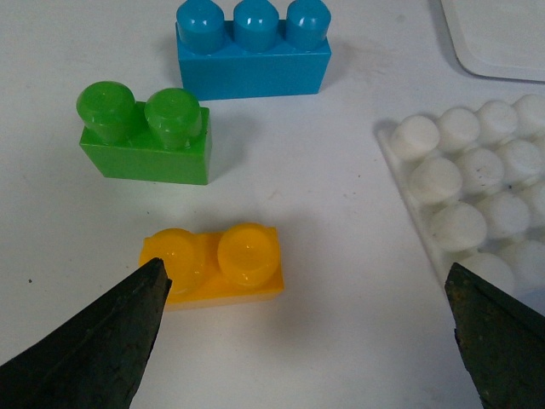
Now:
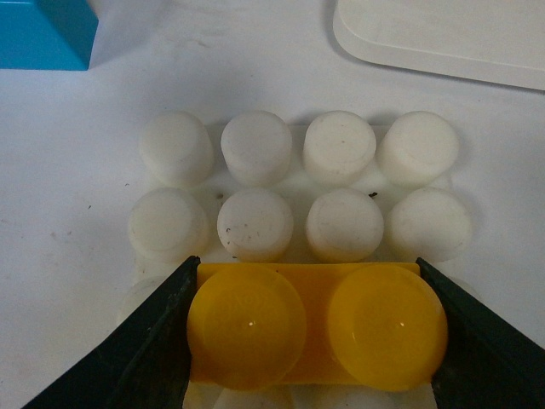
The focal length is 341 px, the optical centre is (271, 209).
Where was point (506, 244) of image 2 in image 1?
out of view
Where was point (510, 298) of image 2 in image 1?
out of view
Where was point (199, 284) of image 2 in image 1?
on the gripper
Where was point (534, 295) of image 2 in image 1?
out of view
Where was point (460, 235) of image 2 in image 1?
out of view
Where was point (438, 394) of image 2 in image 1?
on the gripper
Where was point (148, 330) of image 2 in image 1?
on the gripper
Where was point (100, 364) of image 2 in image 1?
on the gripper
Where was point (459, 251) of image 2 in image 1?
out of view
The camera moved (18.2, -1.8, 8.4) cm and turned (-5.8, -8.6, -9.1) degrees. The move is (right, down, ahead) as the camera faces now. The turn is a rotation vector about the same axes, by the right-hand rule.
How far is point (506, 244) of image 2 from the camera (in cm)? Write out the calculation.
Same point in image 1: out of view, so can't triangulate
Depth ~ 12.8 cm
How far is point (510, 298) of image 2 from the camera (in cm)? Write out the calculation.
Same point in image 1: out of view, so can't triangulate
Depth ~ 12.3 cm
